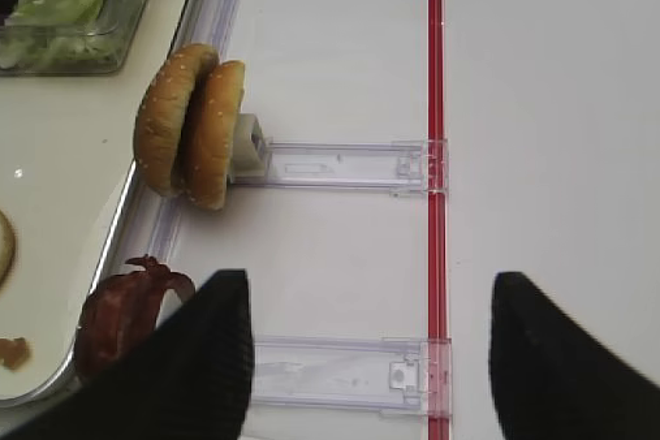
**Say the depth of the red strip. (in cm)**
roughly 31.5 cm

**Question for the scene: gripper goes 20 cm ahead in its facing direction — is the tray seen at [43, 143] still beyond it? Answer yes or no.**
yes

**Test item: indicate whether the tray seen at [43, 143] is located left or right of the gripper.**
left

